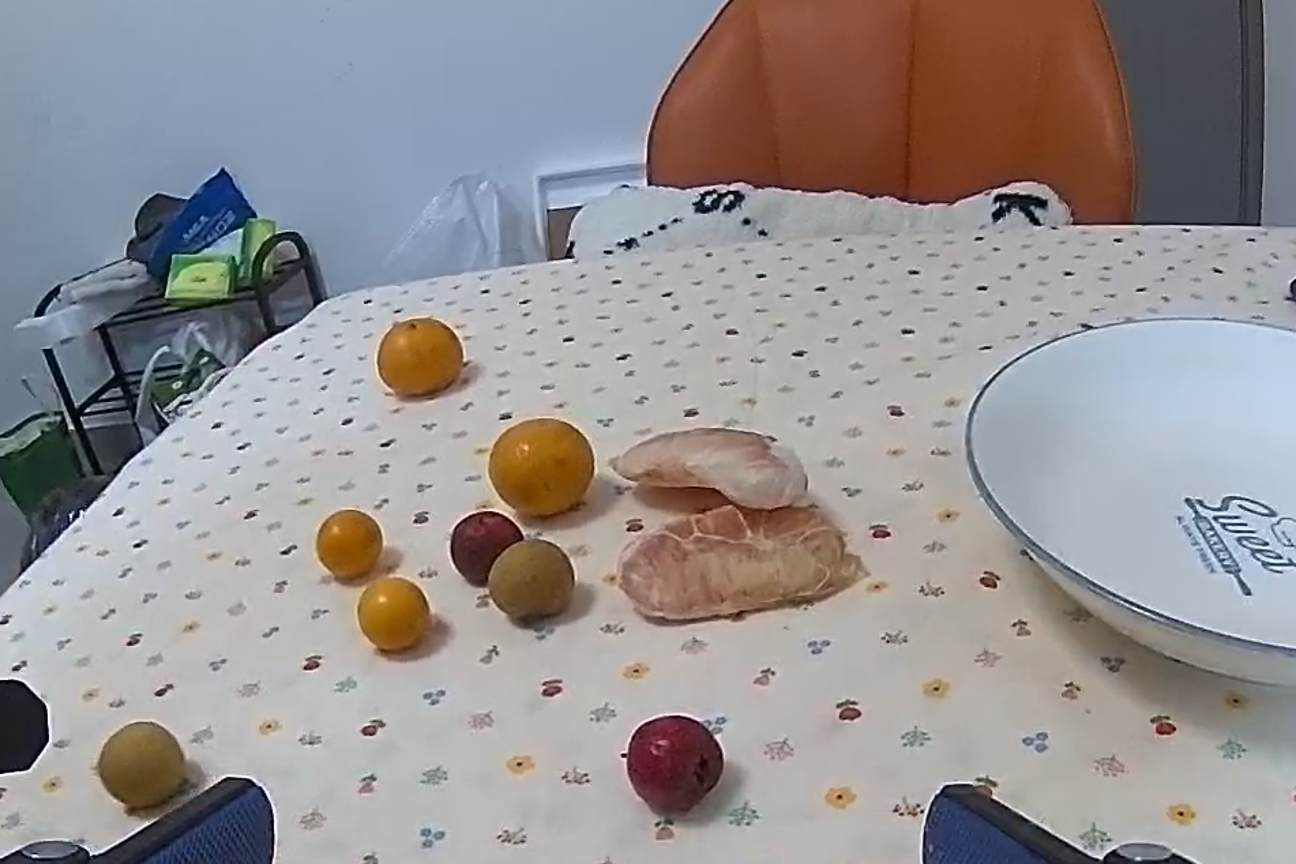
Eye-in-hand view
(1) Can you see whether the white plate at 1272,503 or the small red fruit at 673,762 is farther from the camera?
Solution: the white plate
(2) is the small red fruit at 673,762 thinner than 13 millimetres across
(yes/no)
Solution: no
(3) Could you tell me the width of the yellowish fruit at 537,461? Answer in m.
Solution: 0.039 metres
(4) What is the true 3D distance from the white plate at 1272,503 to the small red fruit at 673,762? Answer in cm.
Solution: 23.3 centimetres
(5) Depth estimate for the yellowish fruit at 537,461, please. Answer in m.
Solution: 0.370 metres
